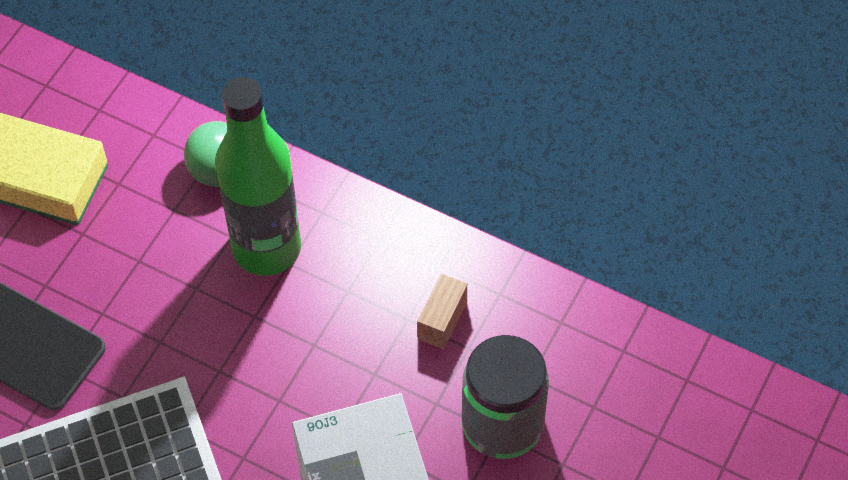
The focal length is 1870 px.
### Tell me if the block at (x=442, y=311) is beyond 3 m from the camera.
no

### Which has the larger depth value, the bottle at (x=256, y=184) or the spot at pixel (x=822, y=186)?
the spot at pixel (x=822, y=186)

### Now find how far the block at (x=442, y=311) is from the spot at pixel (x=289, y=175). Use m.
approximately 0.17 m

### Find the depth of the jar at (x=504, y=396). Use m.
approximately 1.43 m

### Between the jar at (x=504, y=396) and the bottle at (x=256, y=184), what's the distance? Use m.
approximately 0.26 m

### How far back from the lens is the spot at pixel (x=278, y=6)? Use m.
approximately 2.73 m

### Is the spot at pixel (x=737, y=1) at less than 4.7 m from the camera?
yes

